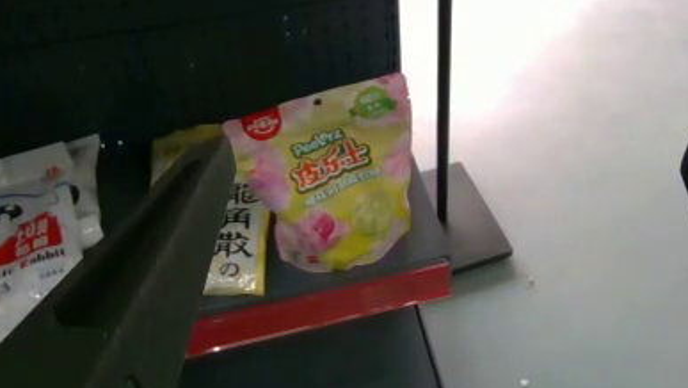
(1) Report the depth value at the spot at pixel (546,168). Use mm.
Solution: 1488mm
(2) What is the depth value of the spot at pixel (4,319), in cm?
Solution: 63.9cm
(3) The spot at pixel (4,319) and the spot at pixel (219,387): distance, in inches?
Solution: 17.5in
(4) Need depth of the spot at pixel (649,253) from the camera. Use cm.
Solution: 131.0cm
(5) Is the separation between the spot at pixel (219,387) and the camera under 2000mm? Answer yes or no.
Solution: yes
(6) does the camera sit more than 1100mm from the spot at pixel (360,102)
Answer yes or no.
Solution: no
